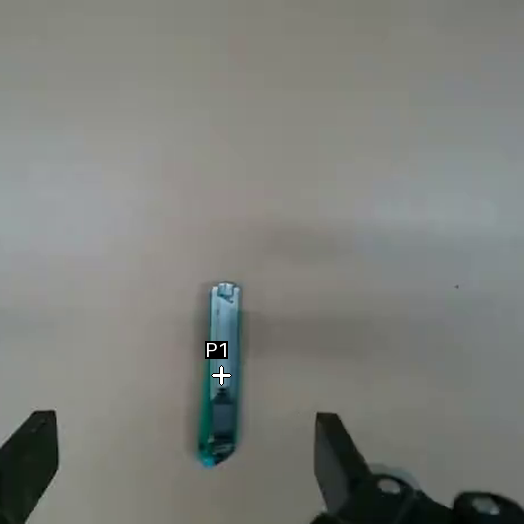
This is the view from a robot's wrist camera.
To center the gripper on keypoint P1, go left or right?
right
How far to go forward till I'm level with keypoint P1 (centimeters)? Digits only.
22.3
